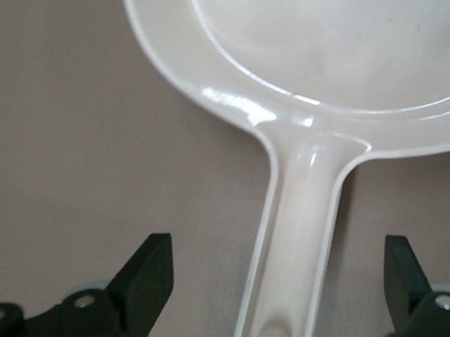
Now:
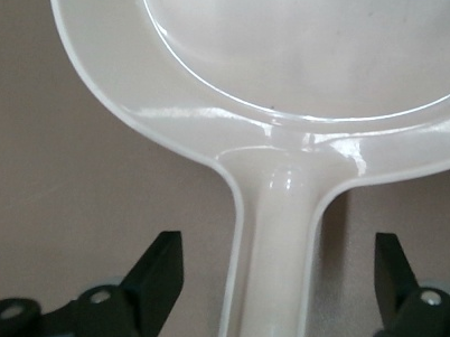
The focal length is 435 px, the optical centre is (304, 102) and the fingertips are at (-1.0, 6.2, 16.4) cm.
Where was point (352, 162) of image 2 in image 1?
[367, 140]
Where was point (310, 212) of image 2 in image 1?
[332, 179]
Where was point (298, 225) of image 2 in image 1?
[321, 191]
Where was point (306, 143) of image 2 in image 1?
[325, 127]
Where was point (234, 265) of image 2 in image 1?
[264, 226]
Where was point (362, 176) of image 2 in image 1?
[376, 151]
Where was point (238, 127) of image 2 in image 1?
[267, 106]
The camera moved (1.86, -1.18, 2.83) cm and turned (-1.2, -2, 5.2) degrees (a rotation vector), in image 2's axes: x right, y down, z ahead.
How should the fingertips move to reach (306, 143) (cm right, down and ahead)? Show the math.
Same point in image 1: (325, 127)
Lens distortion: small
Corrected for the turn = (325, 127) rotated by (1.2, 2, -5.2) degrees = (342, 115)
Shift in x = 342 - 306 = 36 px
Pixels from centre = 342 - 304 = 38 px
Depth = (focal length × move right - pixels from centre × move ahead) / shift = (435 × 1.86 - 38 × 2.83) / 36 = (809.1 - 107.54) / 36 = 701.56 / 36 = 19.5 cm
Right of the camera = (x - centre x) × depth / focal length = (306 - 304) × 19.5 / 435 = 0.1 cm
Down from the camera = (y - centre y) × depth / focal length = (143 - 102) × 19.5 / 435 = 1.8 cm
From the fingertips = (right, down, depth) - fingertips = (0.1, 1.8, 19.5) - (-1.0, 6.2, 16.4) = (1.1, -4.4, 3.1) cm
Between the fingers? no
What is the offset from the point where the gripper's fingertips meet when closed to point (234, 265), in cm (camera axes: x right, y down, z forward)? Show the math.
Same point in image 1: (264, 226)
Lens distortion: small
Corrected for the turn = (264, 226) rotated by (1.2, 2, -5.2) degrees = (290, 218)
Shift in x = 290 - 234 = 56 px
Pixels from centre = 290 - 304 = -14 px
Depth = (focal length × move right - pixels from centre × move ahead) / shift = (435 × 1.86 - (-14) × 2.83) / 56 = (809.1 - (-39.62)) / 56 = 848.72 / 56 = 15.2 cm
Right of the camera = (x - centre x) × depth / focal length = (234 - 304) × 15.2 / 435 = -2.4 cm
Down from the camera = (y - centre y) × depth / focal length = (265 - 102) × 15.2 / 435 = 5.7 cm
From the fingertips = (right, down, depth) - fingertips = (-2.4, 5.7, 15.2) - (-1.0, 6.2, 16.4) = (-1.4, -0.5, -1.2) cm
Between the fingers? yes
